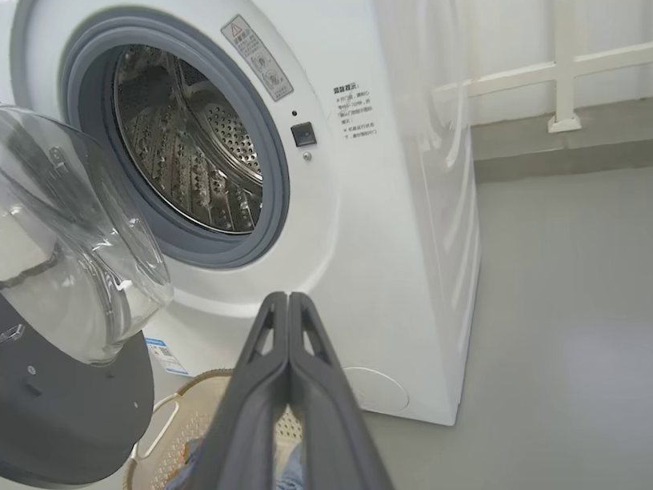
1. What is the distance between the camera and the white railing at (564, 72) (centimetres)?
95.3 centimetres
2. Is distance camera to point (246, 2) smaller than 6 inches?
no
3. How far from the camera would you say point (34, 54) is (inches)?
16.2 inches
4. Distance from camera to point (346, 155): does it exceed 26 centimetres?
yes
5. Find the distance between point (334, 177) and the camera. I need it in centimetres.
39.1 centimetres
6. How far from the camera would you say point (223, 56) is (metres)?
0.356 metres
